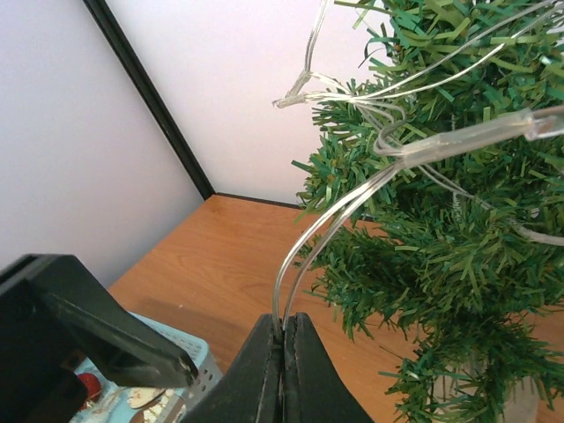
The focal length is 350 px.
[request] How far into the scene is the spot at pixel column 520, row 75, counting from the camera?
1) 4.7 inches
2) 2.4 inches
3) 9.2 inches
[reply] 1) 4.7 inches
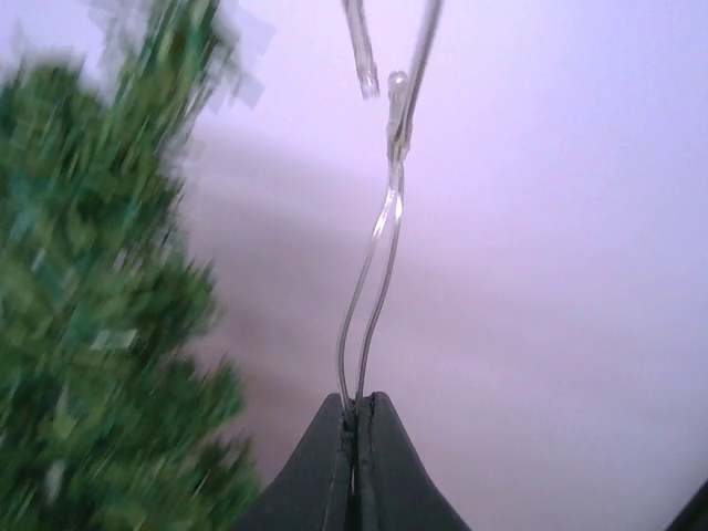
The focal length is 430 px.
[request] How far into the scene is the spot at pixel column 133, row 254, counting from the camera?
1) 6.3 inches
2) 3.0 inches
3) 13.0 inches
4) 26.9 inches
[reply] 1) 6.3 inches
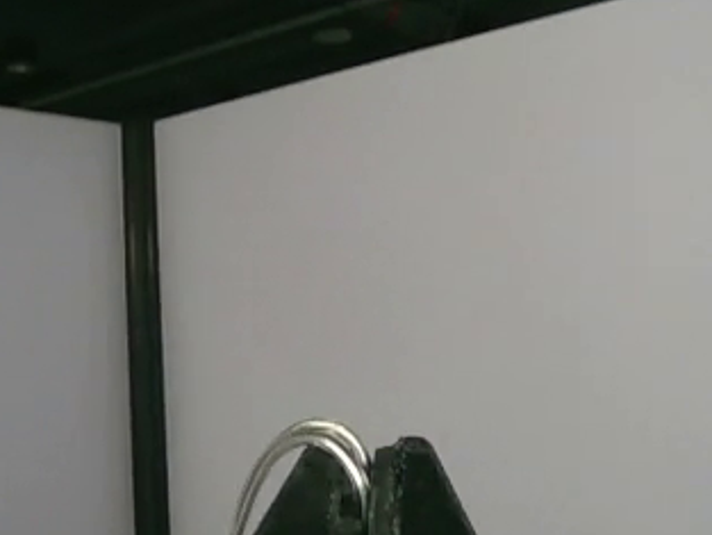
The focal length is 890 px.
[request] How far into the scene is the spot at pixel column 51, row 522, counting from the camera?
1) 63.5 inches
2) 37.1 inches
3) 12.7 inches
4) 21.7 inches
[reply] 2) 37.1 inches
